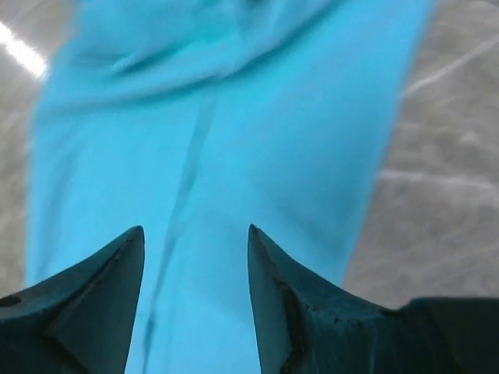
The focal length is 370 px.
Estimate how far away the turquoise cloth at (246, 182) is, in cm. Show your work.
Actual size: about 21.7 cm
Edges: (34, 120), (364, 217)
Apparent size = sqrt((364 - 34)^2 + (217 - 120)^2) = 344 px
Depth = focal length * actual size / apparent size = 370 * 21.7 / 344 = 23.3 cm
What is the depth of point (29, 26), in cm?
21.6
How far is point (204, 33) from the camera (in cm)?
20.0
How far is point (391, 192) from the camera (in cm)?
22.3
